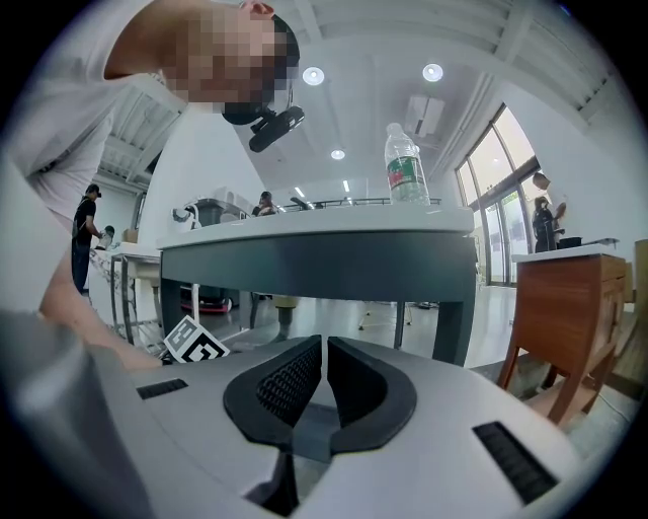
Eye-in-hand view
(1) Give a pixel on any worktop, and its distance along the optical axis in inches.
Solution: (x=313, y=252), 7.3 inches
